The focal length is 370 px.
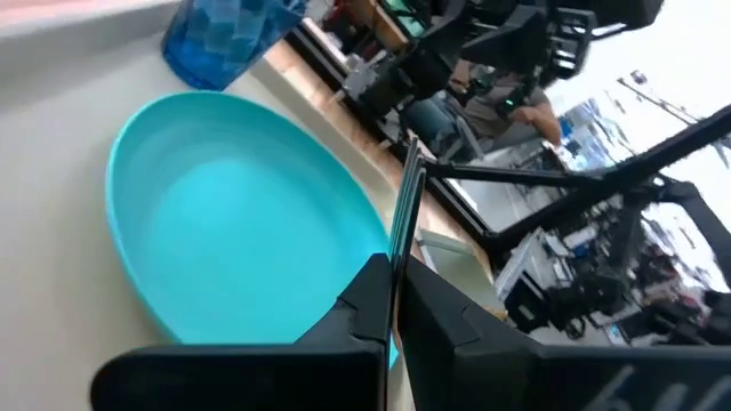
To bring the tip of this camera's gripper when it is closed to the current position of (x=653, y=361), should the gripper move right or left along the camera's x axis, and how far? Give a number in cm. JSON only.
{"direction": "right", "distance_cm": 1.7}

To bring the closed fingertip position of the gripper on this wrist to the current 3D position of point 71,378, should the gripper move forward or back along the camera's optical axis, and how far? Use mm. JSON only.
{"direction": "forward", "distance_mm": 49}

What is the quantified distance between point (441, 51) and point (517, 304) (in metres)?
0.525

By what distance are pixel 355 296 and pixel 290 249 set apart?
0.230 metres

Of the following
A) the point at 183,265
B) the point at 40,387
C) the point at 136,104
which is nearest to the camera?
the point at 40,387

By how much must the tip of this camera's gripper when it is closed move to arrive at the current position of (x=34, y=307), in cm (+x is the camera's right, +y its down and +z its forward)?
(-15.8, 2.5, 5.3)

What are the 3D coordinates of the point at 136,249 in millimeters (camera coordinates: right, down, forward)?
(-129, 23, 205)

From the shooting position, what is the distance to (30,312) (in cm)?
16.0

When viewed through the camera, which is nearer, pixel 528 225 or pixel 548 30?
pixel 548 30

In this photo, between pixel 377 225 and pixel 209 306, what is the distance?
0.188 m

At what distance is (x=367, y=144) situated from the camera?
0.554 metres

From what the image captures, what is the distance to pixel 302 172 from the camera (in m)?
0.355

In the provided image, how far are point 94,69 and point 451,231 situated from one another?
0.526 metres

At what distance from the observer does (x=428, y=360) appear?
7.0 cm

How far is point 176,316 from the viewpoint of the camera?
0.203m

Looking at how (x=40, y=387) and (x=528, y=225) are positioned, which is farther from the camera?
(x=528, y=225)

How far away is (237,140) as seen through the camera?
0.308 metres

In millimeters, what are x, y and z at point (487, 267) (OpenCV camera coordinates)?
(214, 107, 663)

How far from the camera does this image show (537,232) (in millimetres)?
664

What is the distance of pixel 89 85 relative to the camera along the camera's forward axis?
24.4cm

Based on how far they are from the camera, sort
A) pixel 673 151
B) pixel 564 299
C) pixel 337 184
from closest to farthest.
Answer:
pixel 337 184
pixel 673 151
pixel 564 299

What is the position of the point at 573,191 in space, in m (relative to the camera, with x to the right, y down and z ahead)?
(0.351, -0.029, 0.626)

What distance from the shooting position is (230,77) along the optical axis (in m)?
0.325

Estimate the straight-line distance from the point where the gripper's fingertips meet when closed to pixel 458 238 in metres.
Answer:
0.554

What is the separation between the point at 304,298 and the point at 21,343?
6.33 inches

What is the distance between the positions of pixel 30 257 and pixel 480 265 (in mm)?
567

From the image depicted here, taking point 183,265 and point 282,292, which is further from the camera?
point 282,292
